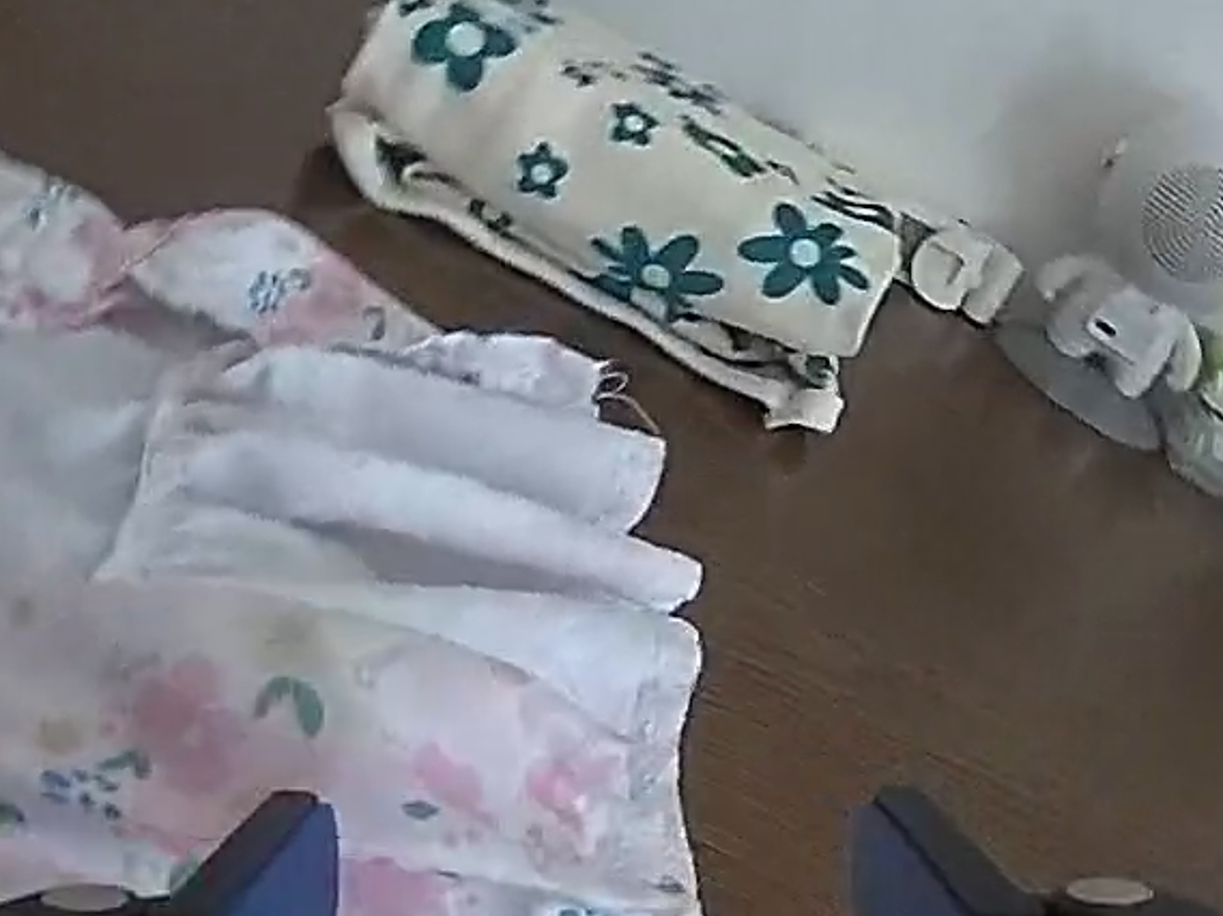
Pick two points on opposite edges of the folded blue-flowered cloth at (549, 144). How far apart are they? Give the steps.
True span ~ 16.3 cm
Edge pixels: (365, 42), (870, 324)
Apparent span = sqrt((870 - 365)**2 + (324 - 42)**2) = 578 px
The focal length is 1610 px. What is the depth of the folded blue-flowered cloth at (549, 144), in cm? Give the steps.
Distance = focal length * true span / apparent span = 1610 * 16.3 / 578 = 45.4 cm
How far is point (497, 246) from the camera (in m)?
0.453
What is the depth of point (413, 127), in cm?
44.7
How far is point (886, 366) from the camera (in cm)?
54.9
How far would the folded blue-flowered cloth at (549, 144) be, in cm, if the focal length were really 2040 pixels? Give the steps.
Distance = focal length * true span / apparent span = 2040 * 16.3 / 578 = 57.5 cm
